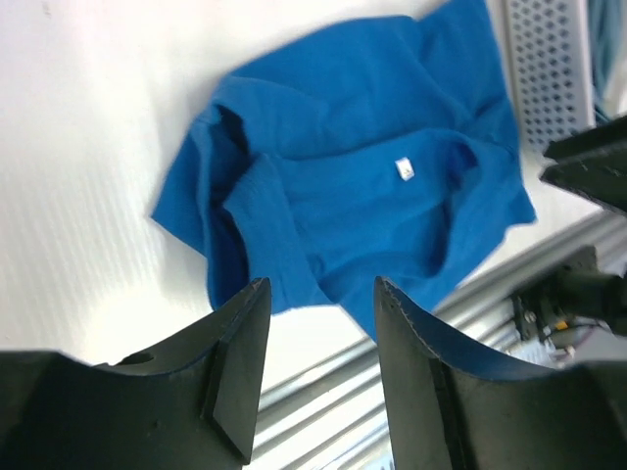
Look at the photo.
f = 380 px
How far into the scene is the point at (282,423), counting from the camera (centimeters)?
30.5 cm.
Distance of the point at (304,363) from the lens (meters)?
0.312 m.
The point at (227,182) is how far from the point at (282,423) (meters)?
0.196 m.
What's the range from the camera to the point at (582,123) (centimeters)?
37.0 cm.
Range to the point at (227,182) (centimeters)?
25.0 cm.
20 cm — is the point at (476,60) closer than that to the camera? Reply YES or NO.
NO.
